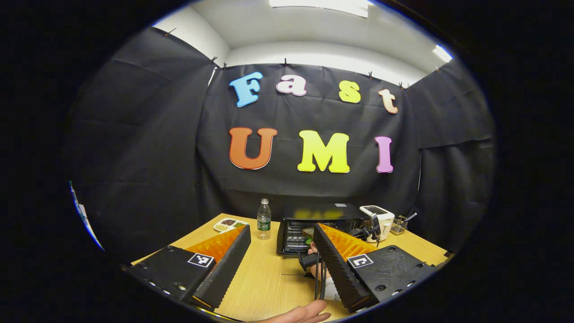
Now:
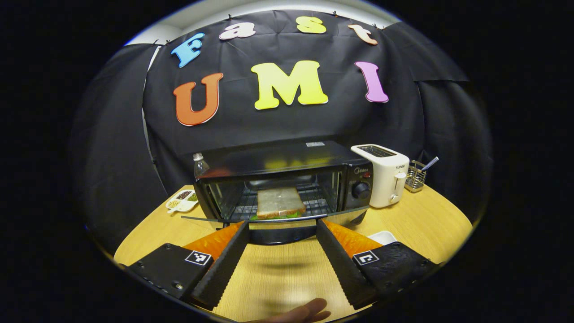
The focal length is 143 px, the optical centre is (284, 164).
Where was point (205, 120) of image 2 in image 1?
[256, 167]
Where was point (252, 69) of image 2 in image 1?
[300, 133]
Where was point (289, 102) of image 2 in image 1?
[322, 169]
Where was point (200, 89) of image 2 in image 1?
[255, 139]
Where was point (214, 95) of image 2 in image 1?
[267, 149]
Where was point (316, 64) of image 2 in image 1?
[347, 138]
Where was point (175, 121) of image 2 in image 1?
[227, 159]
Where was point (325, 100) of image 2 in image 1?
[347, 170]
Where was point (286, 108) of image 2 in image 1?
[319, 173]
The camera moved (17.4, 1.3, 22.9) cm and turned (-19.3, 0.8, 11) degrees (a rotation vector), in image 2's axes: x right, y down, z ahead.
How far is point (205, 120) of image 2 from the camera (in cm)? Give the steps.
In image 1: (256, 167)
Lens distortion: too large to triangulate
Depth ≈ 57.3 cm
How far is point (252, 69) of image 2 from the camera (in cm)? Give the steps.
In image 1: (300, 133)
Lens distortion: too large to triangulate
Depth ≈ 52.7 cm
